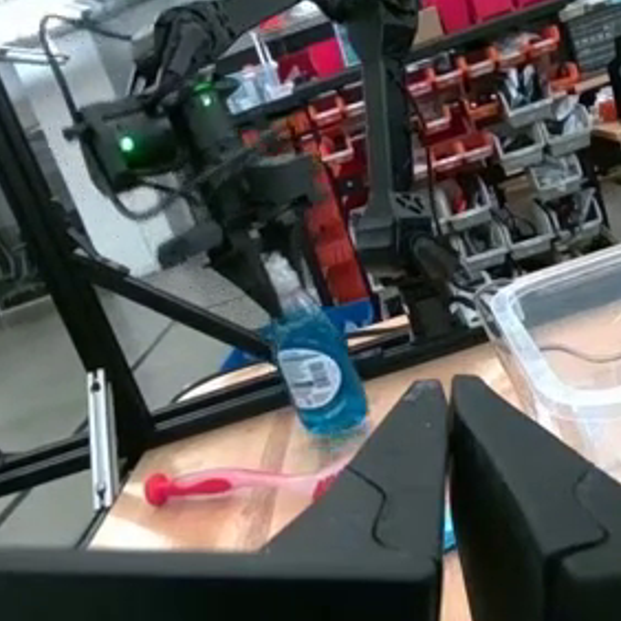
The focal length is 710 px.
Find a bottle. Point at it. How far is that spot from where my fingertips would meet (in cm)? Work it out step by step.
Where the fingertips would meet: pixel (437, 403), depth ~ 10.9 cm
Bottle: pixel (313, 366), depth ~ 64.2 cm
Forward = object depth - fingertip depth = 64.2 - 10.9 = 53.3 cm
Right of the fingertips ~ -6.0 cm
Down from the fingertips ~ 5.7 cm
Distance = sqrt(forward**2 + right**2 + down**2) = sqrt(53.3**2 + (-6.0)**2 + 5.7**2) = 53.9 cm
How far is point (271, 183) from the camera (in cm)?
60.5
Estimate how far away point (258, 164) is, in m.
0.61
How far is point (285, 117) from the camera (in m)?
2.58
